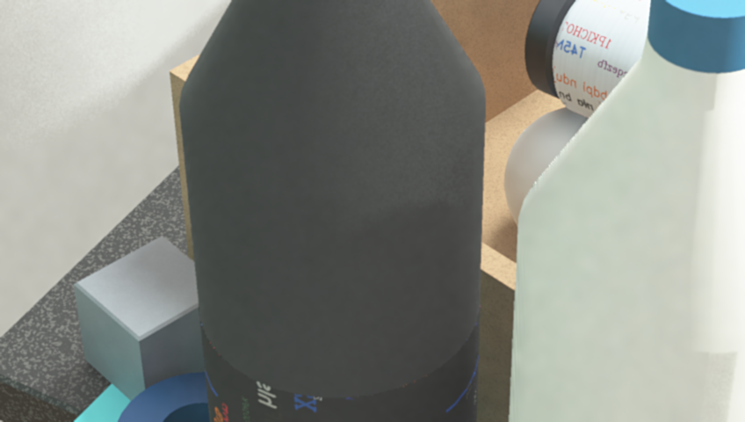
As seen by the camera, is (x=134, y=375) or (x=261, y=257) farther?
(x=134, y=375)

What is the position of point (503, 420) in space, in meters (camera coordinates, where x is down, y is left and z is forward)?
(0.076, -0.048, 0.694)

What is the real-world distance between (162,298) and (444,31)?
0.265 meters

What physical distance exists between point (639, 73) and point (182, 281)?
34.0 cm

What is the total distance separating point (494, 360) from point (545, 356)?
184 mm

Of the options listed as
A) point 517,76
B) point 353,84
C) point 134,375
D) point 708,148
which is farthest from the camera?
point 517,76

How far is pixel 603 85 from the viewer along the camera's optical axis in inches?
30.10

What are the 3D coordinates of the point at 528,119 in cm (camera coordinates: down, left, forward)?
(-4.4, -7.5, 91.6)

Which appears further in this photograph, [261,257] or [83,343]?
[83,343]

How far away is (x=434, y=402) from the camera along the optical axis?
0.580 metres

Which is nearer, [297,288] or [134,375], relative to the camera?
[297,288]

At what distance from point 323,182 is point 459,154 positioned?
4.0cm

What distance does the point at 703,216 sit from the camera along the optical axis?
0.459 metres

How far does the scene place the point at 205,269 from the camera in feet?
1.843

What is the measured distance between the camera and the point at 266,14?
0.510m

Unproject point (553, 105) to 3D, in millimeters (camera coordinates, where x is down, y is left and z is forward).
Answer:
(-51, -88, 923)

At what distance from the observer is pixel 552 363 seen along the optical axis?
0.495 meters

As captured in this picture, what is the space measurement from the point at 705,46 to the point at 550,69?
0.346m

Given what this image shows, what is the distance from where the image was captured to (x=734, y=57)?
445 mm

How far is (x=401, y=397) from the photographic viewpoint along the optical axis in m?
0.570

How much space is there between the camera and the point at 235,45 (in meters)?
0.519

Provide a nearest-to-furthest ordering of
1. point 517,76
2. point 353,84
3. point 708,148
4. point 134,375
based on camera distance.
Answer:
1. point 708,148
2. point 353,84
3. point 134,375
4. point 517,76
